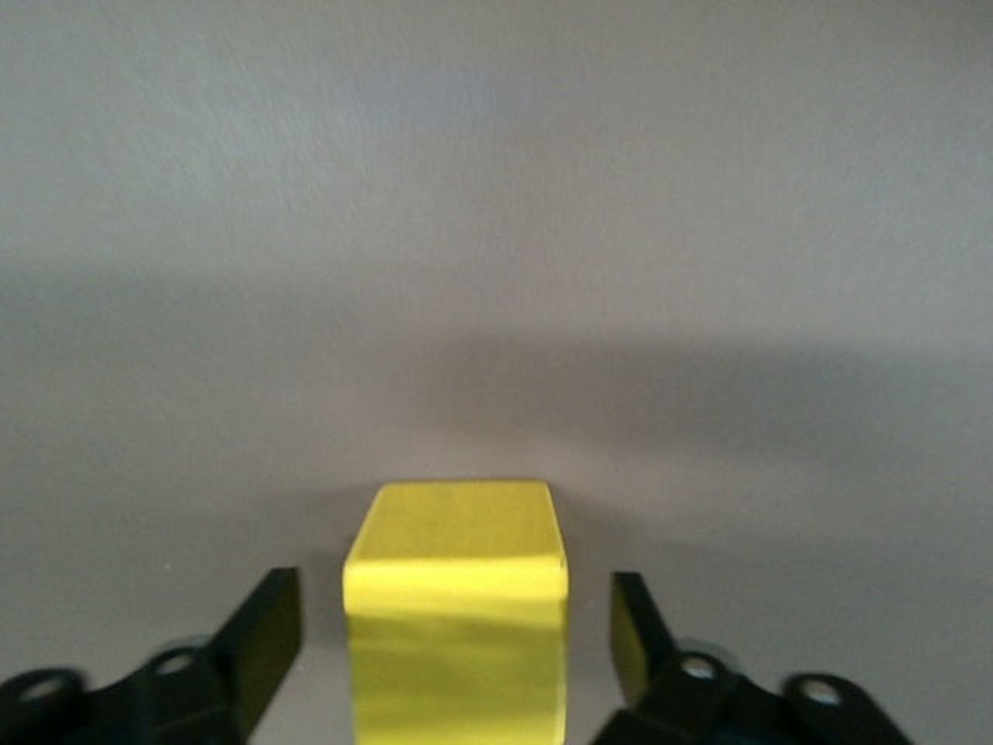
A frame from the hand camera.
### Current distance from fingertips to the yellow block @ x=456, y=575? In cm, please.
3.4 cm

